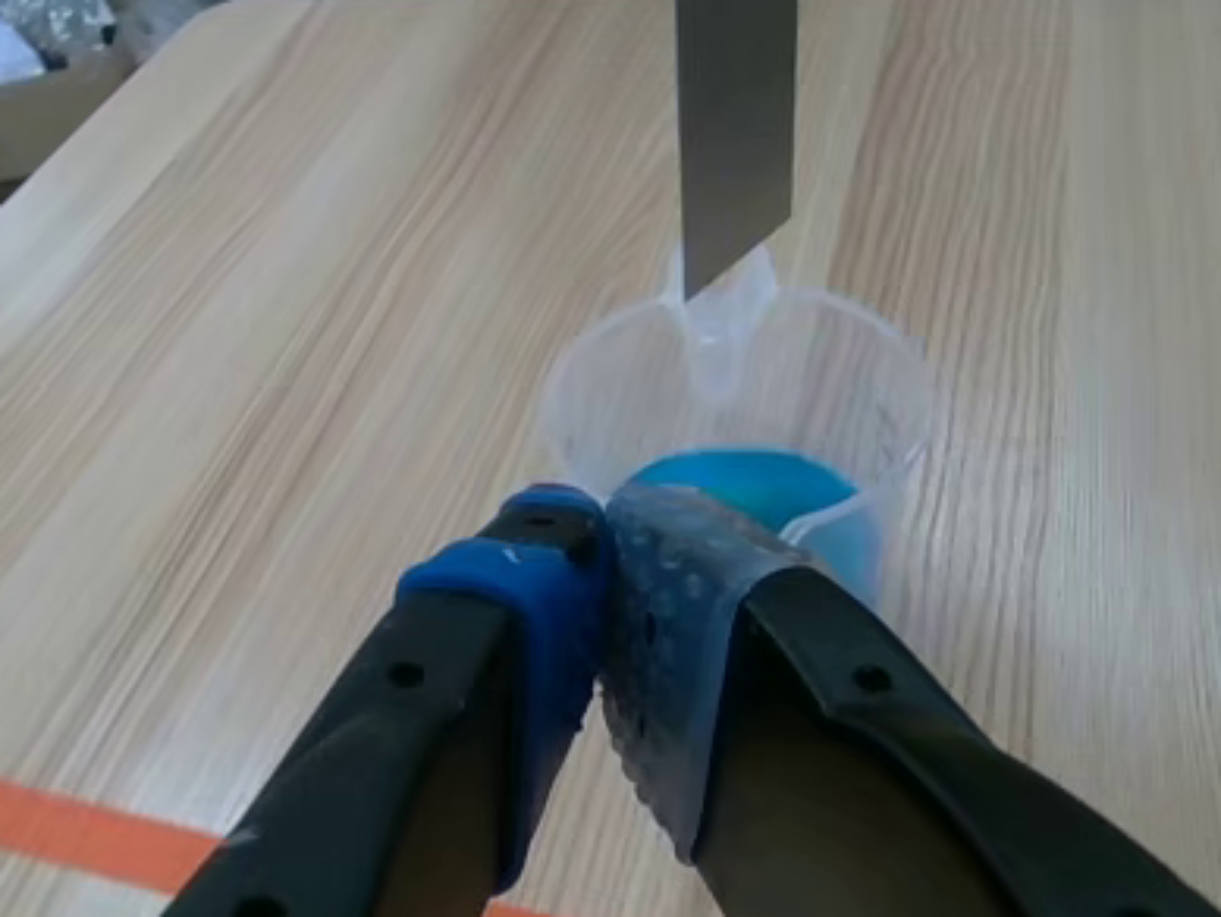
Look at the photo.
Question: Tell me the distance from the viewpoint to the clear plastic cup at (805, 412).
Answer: 342 mm

